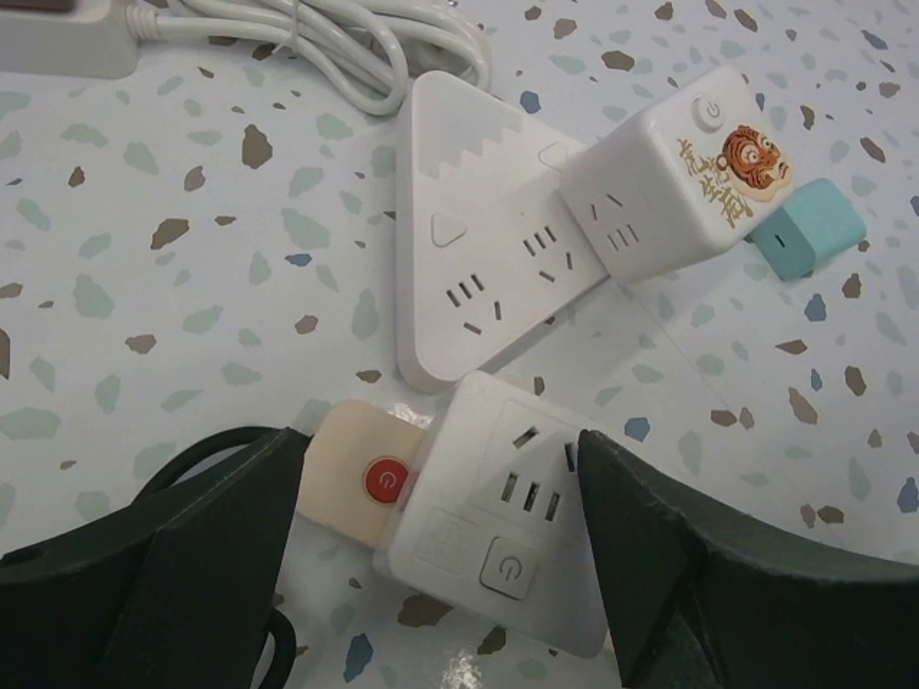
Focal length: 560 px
Estimate the position of the white triangular strip with respect to the gripper's fingertips: three numbers x, y, z in meters, camera axes x right, y down, z forward.
0.008, -0.061, 0.079
Assuming camera axes x right, y down, z forward, what's the position vector of the white cube socket with respect to the gripper fingertips, in meters?
0.017, 0.020, -0.005
